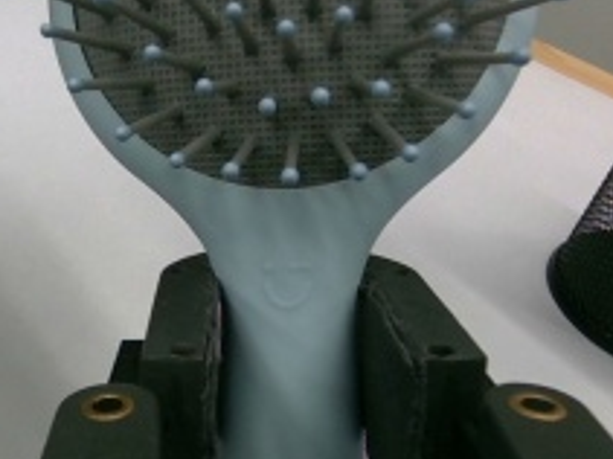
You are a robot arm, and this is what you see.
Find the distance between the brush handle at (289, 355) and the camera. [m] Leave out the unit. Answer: 0.089
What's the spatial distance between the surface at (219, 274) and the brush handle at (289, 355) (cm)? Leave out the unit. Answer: 1.6
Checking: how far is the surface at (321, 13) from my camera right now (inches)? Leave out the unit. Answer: 3.5
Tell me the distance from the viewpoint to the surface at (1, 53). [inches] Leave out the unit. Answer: 13.8
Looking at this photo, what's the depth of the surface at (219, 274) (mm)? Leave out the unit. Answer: 93
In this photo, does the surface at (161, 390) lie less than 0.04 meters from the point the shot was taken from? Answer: no
